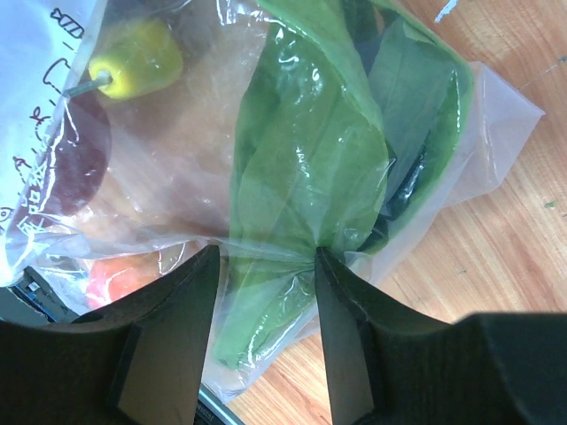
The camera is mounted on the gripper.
Is the small yellow pepper at 142,62 out past 0.2 meters from the camera? Return a boolean.
False
How far away does the bag at 497,123 sit from the point where this was shot? Round it.
It's about 0.15 meters away.
Okay, how far behind the surface at 433,404 does the surface at 202,300 sit? Round it.
0.07 meters behind.
Less than 0.3 meters between the lens and the surface at 260,283? Return a boolean.
True
